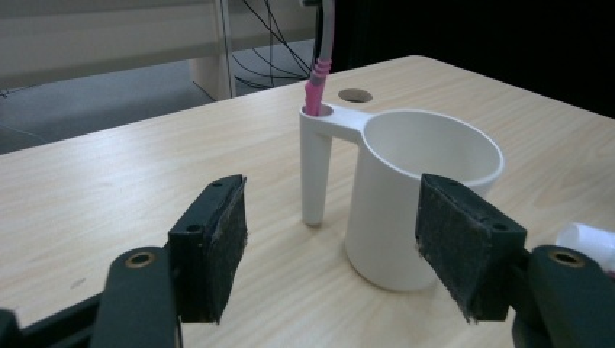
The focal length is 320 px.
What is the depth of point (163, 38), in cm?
145.7
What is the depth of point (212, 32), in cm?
155.9
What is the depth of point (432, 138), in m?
0.204
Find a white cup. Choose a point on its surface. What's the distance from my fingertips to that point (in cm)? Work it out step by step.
Where the fingertips would meet: pixel (334, 195), depth ≈ 11.4 cm
White cup: pixel (412, 141), depth ≈ 20.9 cm
Ahead = object depth - fingertip depth = 20.9 - 11.4 = 9.5 cm
Right of the fingertips ≈ 6.0 cm
Down from the fingertips ≈ -2.9 cm
Straight-line distance = √(ahead² + right² + down²) = √(9.5² + 6.0² + (-2.9)²) = 11.6 cm
